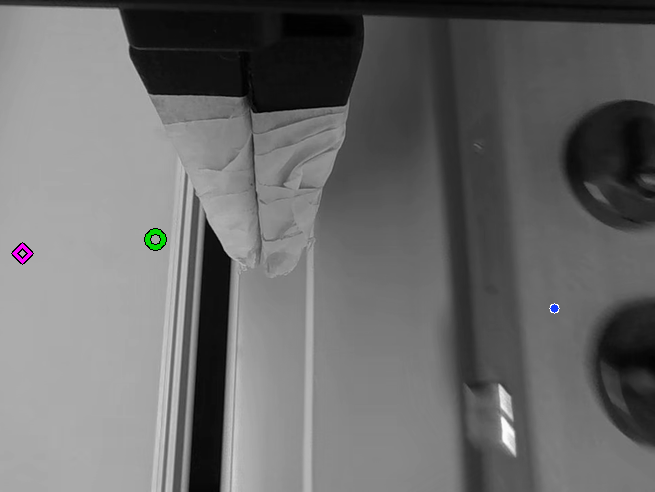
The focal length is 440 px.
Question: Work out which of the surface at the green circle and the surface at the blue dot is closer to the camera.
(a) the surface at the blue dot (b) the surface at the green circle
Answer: a

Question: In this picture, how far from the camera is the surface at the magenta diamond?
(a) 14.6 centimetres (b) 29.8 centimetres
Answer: b

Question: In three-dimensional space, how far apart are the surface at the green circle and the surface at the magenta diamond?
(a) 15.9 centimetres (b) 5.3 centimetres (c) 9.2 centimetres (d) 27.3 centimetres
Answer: c

